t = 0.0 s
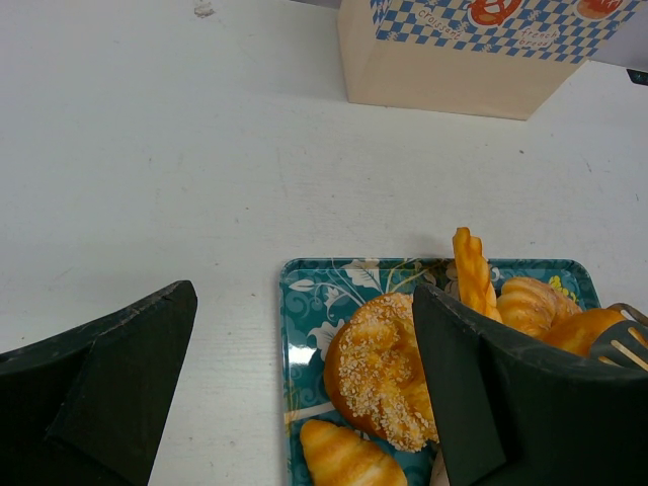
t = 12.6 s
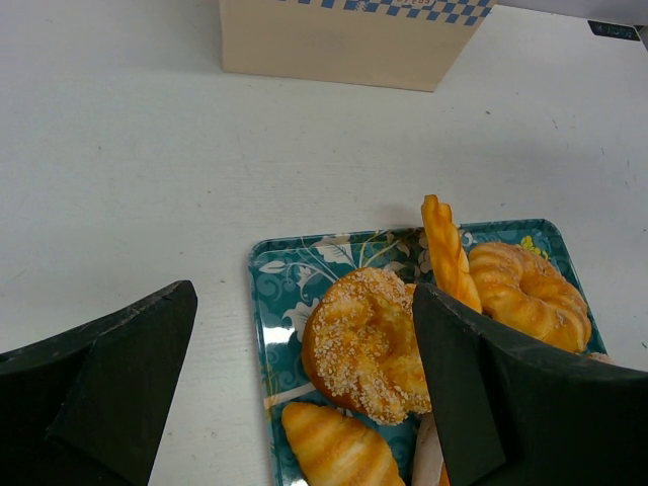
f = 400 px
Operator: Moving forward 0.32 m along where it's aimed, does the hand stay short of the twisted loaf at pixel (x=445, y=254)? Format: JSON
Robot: {"result": false}
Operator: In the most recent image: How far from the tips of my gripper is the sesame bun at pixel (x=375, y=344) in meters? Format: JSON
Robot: {"result_m": 0.187}
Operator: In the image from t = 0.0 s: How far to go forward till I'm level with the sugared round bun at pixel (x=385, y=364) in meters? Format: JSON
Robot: {"result_m": 0.046}
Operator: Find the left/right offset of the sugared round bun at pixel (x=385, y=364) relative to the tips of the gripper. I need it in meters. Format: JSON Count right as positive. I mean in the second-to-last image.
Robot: {"right_m": 0.060}
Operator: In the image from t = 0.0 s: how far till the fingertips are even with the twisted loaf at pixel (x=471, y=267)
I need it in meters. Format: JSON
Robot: {"result_m": 0.140}
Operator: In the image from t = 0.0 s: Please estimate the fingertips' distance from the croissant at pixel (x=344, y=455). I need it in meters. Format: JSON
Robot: {"result_m": 0.222}
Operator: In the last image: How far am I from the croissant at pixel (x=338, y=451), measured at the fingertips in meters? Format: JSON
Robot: {"result_m": 0.209}
